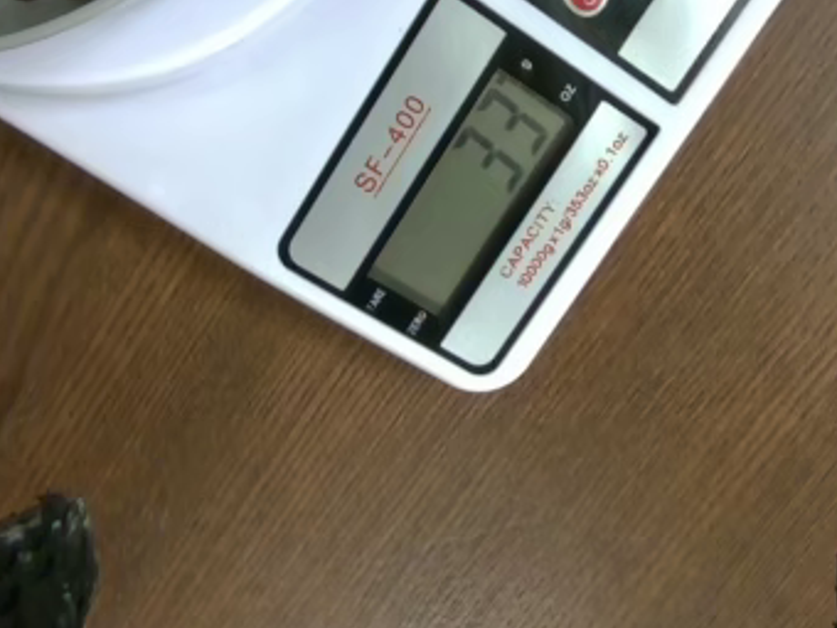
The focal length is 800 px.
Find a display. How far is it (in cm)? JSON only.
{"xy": [488, 168], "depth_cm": 17.1}
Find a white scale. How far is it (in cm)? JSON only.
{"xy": [395, 102], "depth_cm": 16.6}
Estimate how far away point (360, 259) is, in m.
0.174
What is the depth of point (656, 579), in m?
0.212
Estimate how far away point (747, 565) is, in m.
0.211
